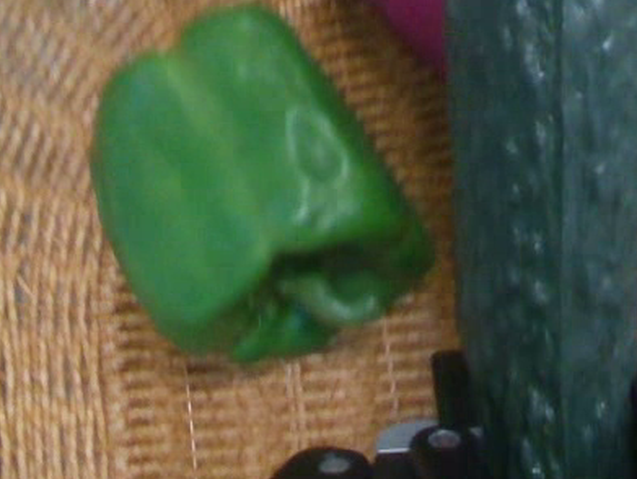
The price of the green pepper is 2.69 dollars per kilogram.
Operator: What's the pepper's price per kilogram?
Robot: The pepper's price is 2.69 dollars per kilogram.
Operator: Estimate the real-world distance between the spot at pixel (385, 209) and the green bell pepper at (251, 233).
Robot: Around 3.1 centimeters.
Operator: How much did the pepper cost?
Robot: Can't tell from the photo.
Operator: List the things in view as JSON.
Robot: ["green bell pepper", "dark green bumpy object", "woven tan surface", "pink object", "black gripper parts"]
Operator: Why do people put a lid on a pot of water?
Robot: A lid traps heat so the water boils faster.
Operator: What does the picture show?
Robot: A green bell pepper lies on a woven tan surface beside a large dark green bumpy object, with black gripper parts at the bottom edge.
